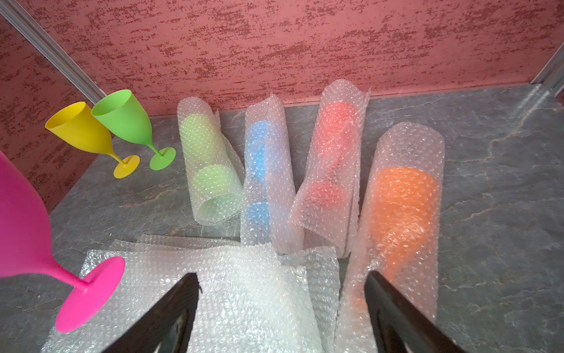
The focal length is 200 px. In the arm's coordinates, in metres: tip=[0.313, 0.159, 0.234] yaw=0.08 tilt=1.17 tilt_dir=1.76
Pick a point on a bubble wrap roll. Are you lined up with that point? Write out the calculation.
Bubble wrap roll: at (214, 181)
Where the gripper would land if lowered vertically: (316, 323)
Offset right in the image: about -0.151 m
Offset up in the image: about 0.186 m
Image right, in the arm's axes = (cos(yaw), sin(yaw)) = (cos(0.08), sin(0.08)) = (0.997, 0.080)
Image up, in the arm's axes = (-sin(yaw), cos(yaw)) = (-0.080, 0.997)
Move = offset right * image right + offset up * image up = -0.151 * (0.997, 0.080) + 0.186 * (-0.080, 0.997) = (-0.165, 0.173) m
Target = tip + move = (0.313, 0.159) + (-0.165, 0.173) = (0.148, 0.332) m
Length of the move = sqrt((-0.165)^2 + 0.173^2) = 0.239 m
Lined up (within 0.02 m)? 0.239 >= 0.02, so no
